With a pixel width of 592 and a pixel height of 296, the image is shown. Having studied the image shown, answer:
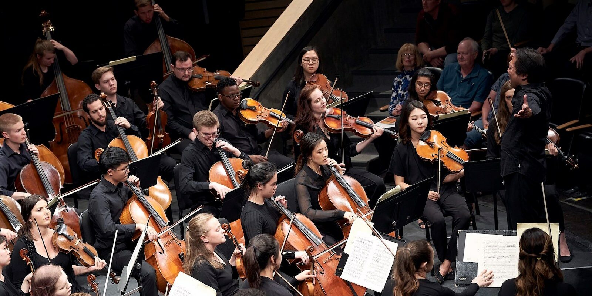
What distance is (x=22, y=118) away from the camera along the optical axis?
11.4 meters

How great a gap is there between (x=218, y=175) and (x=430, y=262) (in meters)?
3.52

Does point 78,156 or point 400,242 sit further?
point 78,156

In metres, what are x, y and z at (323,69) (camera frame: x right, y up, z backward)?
(0.32, 0.91, -14.95)

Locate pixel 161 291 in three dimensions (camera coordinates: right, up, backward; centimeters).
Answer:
(-92, -98, -883)

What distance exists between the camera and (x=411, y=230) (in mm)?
11398

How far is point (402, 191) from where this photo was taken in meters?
8.40

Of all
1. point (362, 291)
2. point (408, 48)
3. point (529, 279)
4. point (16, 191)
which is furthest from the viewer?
point (408, 48)

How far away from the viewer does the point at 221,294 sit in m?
7.85

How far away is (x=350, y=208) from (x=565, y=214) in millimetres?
2818

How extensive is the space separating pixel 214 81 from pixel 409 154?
136 inches

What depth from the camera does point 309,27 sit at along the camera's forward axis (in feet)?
48.6

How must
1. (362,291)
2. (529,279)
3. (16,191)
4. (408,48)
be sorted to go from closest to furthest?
(529,279) < (362,291) < (16,191) < (408,48)

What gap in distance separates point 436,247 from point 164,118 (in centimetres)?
369

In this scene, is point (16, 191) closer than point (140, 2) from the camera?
Yes

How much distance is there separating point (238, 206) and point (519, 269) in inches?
119

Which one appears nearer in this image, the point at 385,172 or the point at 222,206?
the point at 222,206

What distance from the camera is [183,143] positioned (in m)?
12.8

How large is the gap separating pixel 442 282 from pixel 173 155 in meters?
6.63

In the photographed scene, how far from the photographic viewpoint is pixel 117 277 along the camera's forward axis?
8969mm

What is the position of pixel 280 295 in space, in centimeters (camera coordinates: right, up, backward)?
(-9, -82, -723)

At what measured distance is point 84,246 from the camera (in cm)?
876

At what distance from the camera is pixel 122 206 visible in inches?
373
